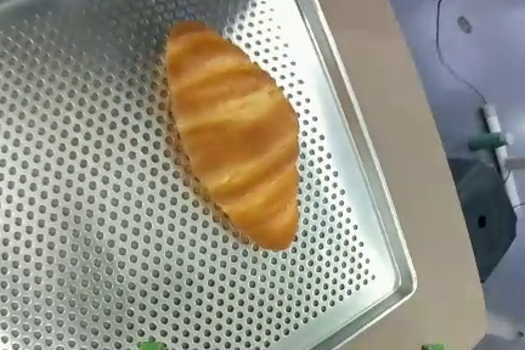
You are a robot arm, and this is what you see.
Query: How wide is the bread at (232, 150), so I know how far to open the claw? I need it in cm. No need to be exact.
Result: 7 centimeters
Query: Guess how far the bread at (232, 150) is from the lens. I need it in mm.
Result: 229 millimeters
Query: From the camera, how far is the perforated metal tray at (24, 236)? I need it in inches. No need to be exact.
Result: 9 inches
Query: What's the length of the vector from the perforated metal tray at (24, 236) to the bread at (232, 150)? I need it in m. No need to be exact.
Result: 0.13 meters
